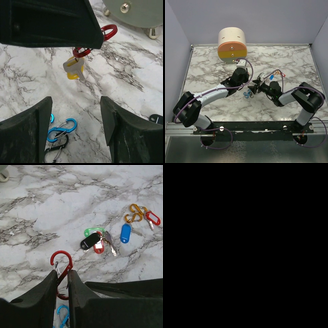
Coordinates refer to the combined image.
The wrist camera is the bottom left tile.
Does the blue key located at column 125, row 233 surpass 2 in in width?
[A] No
[B] Yes
=> [A]
What's the camera's distance to the green key located at column 89, row 232?
[A] 8.0 in
[B] 12.5 in
=> [B]
I want to know how far the red carabiner located at column 61, row 263 is from the camera.
[A] 11.3 in
[B] 5.2 in
=> [A]
